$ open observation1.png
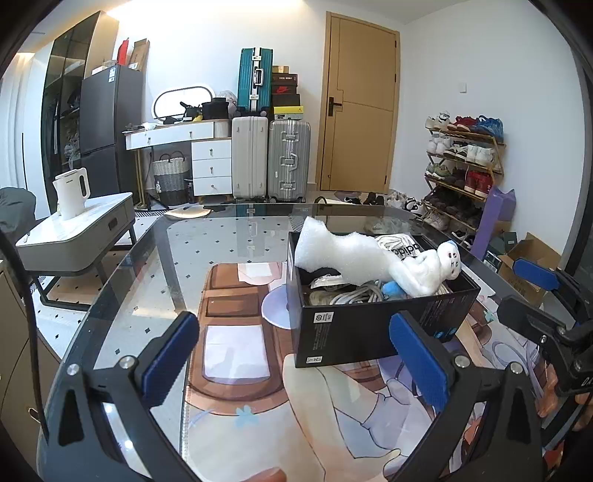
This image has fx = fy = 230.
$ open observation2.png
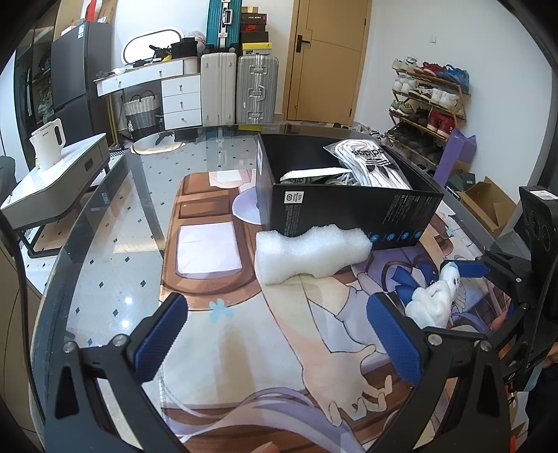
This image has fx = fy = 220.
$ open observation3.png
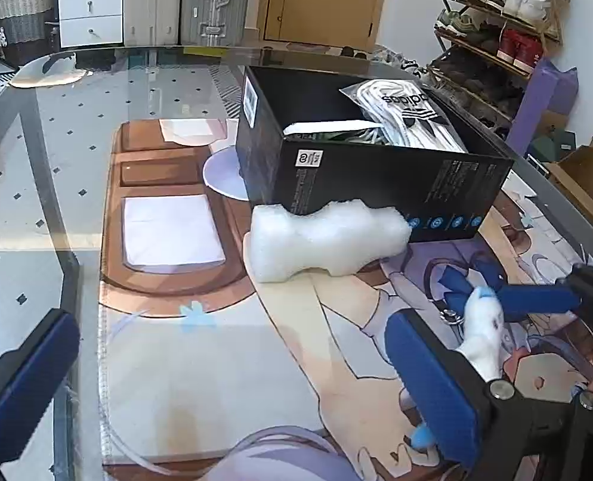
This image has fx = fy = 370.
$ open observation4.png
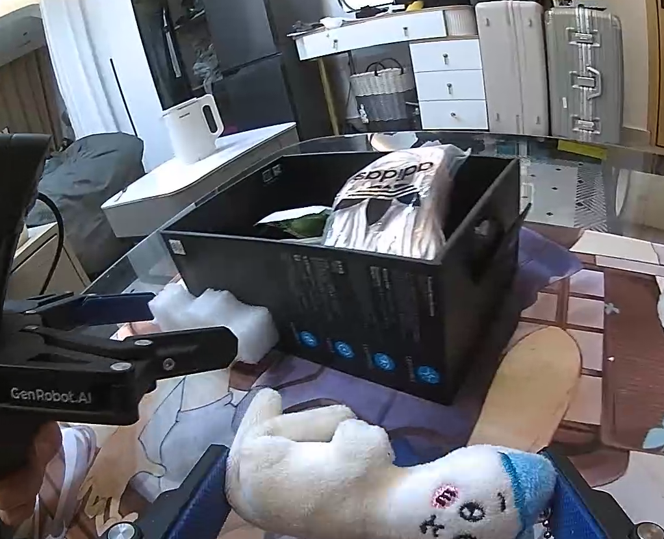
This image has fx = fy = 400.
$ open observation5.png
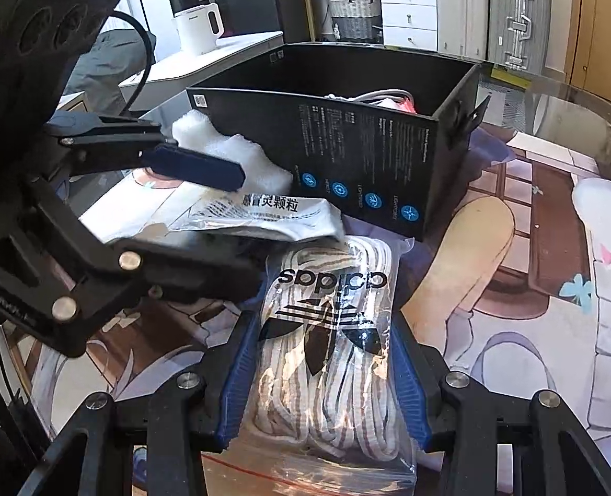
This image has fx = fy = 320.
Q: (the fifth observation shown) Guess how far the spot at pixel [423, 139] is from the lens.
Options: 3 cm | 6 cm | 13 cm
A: 13 cm
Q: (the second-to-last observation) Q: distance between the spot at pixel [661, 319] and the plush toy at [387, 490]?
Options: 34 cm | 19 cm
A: 19 cm
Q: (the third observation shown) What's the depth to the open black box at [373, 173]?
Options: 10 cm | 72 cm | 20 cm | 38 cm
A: 20 cm
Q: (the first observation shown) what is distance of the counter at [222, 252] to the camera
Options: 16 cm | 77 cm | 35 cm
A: 35 cm
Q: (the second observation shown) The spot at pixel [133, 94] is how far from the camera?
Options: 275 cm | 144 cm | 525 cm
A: 144 cm
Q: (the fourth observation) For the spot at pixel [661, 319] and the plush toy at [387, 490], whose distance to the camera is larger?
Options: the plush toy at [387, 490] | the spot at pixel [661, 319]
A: the spot at pixel [661, 319]
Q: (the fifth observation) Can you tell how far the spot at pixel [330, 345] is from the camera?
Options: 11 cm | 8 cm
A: 11 cm
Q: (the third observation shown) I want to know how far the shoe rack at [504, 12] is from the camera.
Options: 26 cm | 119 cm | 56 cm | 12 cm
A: 119 cm
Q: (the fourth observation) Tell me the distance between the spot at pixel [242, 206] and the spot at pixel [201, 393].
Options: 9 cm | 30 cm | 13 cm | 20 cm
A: 13 cm
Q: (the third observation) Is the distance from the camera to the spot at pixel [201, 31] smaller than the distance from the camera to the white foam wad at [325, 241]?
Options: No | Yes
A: No
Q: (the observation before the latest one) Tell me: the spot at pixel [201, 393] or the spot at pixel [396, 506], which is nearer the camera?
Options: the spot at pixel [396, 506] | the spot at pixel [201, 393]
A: the spot at pixel [396, 506]
